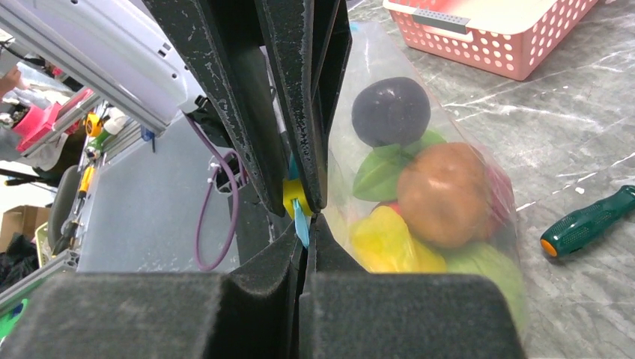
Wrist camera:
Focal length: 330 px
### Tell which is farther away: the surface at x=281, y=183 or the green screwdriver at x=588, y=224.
green screwdriver at x=588, y=224

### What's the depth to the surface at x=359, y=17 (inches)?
24.2

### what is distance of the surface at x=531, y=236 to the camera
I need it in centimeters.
29.8

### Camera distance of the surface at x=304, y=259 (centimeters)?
9.2

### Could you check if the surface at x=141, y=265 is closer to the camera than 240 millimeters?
Nope

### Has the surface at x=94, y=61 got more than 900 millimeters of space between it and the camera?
Nope

